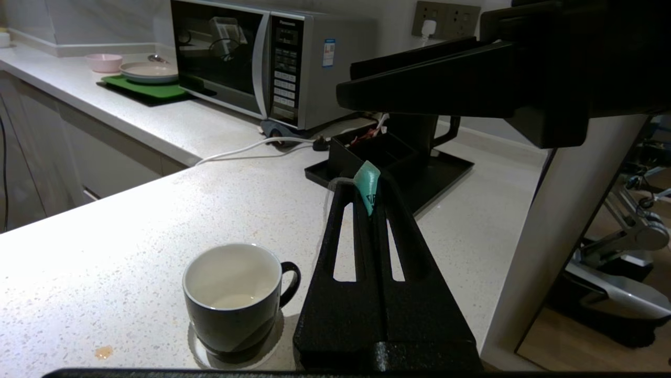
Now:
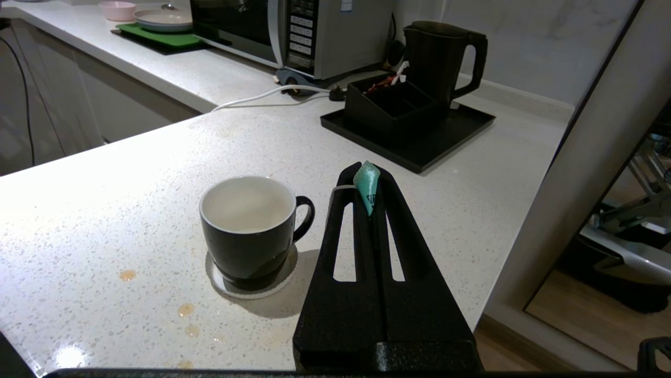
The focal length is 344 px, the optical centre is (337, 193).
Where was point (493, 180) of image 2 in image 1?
[475, 229]
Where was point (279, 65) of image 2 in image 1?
[263, 116]
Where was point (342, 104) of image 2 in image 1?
[325, 154]
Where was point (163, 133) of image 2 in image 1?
[146, 189]
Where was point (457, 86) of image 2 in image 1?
[436, 134]
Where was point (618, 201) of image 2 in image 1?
[597, 235]
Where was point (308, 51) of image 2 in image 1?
[292, 104]
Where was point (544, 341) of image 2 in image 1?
out of view
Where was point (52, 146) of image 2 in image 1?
[28, 194]
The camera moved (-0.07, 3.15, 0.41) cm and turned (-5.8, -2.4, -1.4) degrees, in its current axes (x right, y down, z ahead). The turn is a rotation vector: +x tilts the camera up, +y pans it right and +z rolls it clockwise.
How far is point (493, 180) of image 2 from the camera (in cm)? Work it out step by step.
Match in image 1: (475, 229)
Lens distortion: small
Corrected for the turn = (475, 229) rotated by (5.8, 2.4, 1.4) degrees = (491, 198)
Parallax in y = 198 - 180 = 18 px
Pixels from centre = 198 - 193 = 5 px
Depth = (focal length × move down - pixels from centre × move ahead) / parallax = (344 × 3.15 - 5 × 0.41) / 18 = (1083.6 - 2.05) / 18 = 1081.55 / 18 = 60.1 cm
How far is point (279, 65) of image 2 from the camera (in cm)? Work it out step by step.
Match in image 1: (263, 116)
Lens distortion: small
Corrected for the turn = (263, 116) rotated by (5.8, 2.4, 1.4) degrees = (278, 78)
Parallax in y = 78 - 65 = 13 px
Pixels from centre = 78 - 193 = -115 px
Depth = (focal length × move down - pixels from centre × move ahead) / parallax = (344 × 3.15 - (-115) × 0.41) / 13 = (1083.6 - (-47.15)) / 13 = 1130.75 / 13 = 87.0 cm
